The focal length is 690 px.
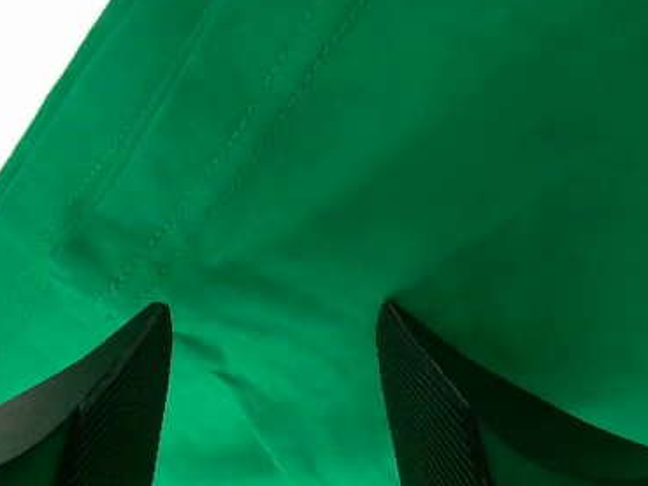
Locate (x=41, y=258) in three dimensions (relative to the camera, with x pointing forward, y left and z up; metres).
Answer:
(0.167, 0.070, -0.004)

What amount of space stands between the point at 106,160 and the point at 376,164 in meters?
0.060

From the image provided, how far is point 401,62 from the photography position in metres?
0.114

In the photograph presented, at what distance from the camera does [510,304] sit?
13.1cm

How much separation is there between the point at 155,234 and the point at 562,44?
91 mm

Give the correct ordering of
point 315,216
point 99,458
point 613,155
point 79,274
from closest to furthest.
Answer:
point 99,458 → point 613,155 → point 315,216 → point 79,274

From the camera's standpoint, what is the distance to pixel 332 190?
0.132 m

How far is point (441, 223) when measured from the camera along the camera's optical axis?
128 millimetres

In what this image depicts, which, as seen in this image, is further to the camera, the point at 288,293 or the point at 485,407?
the point at 288,293

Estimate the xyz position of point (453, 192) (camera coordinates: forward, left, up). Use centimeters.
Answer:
(12.3, -2.3, 0.9)

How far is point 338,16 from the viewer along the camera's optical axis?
0.371 ft

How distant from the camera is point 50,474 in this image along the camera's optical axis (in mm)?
70

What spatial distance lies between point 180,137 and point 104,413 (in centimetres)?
6.3

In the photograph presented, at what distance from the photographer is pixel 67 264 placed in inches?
6.32

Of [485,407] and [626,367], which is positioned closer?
[485,407]

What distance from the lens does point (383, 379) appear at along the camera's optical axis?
14.8cm

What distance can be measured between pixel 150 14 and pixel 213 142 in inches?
1.04

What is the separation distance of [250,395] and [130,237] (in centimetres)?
4.9

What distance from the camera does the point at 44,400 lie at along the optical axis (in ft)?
0.300

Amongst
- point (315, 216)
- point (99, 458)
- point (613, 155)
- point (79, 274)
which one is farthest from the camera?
point (79, 274)

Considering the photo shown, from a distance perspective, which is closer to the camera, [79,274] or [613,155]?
[613,155]

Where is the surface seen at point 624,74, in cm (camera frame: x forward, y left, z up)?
(10.4, -4.5, 2.5)

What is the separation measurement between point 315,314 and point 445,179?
44mm
